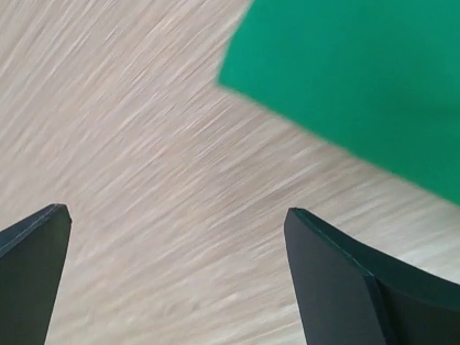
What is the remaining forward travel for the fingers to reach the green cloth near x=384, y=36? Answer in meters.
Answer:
0.132 m
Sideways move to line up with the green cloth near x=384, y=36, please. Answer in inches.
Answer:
4.7 in right
